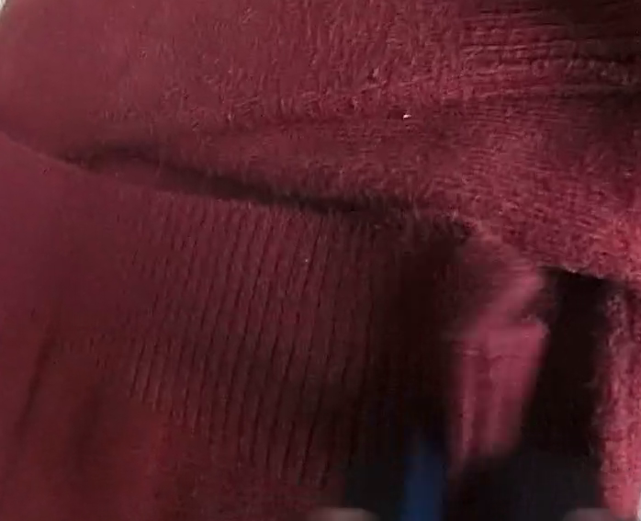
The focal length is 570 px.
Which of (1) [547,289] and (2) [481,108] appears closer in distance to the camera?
(1) [547,289]

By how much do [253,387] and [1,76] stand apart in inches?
11.16

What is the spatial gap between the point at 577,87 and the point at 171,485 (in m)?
0.155

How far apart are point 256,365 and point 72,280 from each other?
0.336 ft

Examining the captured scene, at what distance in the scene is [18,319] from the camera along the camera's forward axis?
221mm

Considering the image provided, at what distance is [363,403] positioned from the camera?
12.9 cm

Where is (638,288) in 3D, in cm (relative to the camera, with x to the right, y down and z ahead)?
(6.4, 0.6, 10.1)

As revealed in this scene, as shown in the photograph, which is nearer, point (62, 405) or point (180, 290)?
point (180, 290)

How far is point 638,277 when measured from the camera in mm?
99

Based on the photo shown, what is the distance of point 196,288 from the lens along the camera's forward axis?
16.6 cm

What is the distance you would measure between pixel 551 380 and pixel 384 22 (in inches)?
4.29

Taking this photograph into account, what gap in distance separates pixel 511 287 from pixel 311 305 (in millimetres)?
55

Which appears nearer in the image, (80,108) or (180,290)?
(180,290)

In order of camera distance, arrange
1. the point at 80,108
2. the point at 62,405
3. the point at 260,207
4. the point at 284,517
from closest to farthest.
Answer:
the point at 284,517, the point at 260,207, the point at 62,405, the point at 80,108

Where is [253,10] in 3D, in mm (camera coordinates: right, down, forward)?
(-28, -87, 187)

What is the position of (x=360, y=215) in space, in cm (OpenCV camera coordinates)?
(1.0, -1.1, 14.0)

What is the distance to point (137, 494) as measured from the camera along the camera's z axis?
162 mm

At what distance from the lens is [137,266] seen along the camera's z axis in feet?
0.606

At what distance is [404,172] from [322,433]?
0.216ft

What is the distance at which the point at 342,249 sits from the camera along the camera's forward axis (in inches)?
5.57

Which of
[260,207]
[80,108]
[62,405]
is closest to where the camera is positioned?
[260,207]

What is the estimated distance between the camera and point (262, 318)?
15.0 cm

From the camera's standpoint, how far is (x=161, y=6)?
0.733ft
